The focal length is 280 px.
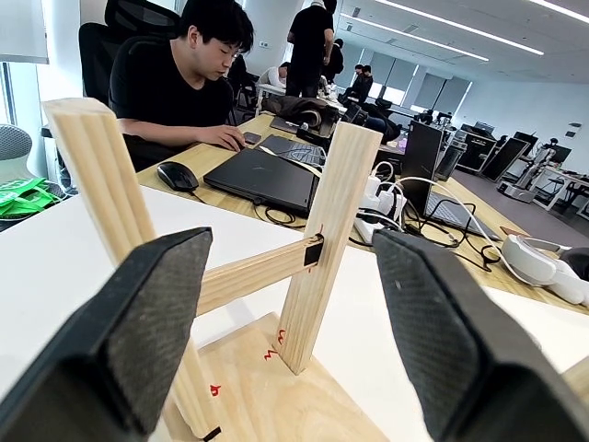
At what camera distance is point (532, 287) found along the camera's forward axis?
617 millimetres

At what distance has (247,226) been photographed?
0.503 metres

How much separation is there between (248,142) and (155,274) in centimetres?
104.7

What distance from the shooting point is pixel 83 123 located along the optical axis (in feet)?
0.277

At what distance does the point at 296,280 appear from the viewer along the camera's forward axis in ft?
0.795

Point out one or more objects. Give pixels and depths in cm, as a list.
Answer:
- crossbar (258, 268): 16.7 cm

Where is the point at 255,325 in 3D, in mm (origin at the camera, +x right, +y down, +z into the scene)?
(-40, 105, 300)

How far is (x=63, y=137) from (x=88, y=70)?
144.3 cm

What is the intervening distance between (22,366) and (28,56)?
5.096 feet

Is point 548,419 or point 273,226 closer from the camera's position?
point 548,419

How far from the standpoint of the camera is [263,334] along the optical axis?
0.289 metres

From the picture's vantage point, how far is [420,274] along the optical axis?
6.8 centimetres

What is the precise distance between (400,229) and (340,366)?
364 millimetres

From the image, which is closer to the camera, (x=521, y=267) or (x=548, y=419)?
(x=548, y=419)

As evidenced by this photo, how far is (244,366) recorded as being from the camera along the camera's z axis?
0.254m

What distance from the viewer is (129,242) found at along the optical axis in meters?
0.104

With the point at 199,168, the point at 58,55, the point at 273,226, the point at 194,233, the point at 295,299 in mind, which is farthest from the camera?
the point at 58,55

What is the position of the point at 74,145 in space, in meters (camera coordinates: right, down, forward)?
(-0.066, -0.025, 0.085)
